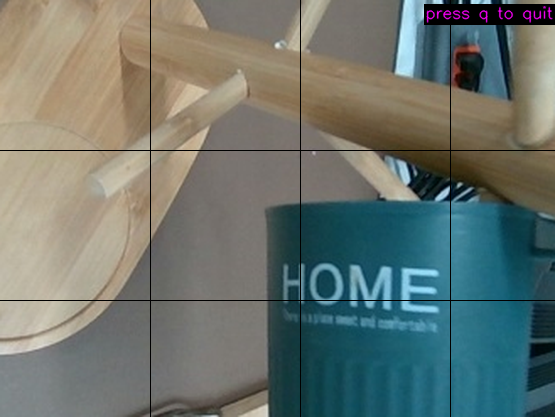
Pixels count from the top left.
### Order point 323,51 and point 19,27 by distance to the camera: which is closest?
Point 19,27.

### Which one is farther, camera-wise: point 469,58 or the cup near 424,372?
Point 469,58.

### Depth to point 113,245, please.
37 cm.

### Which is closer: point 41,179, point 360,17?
Point 41,179.

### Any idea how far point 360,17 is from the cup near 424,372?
32 cm.

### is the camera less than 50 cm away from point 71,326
Yes.

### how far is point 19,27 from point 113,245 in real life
12 cm.

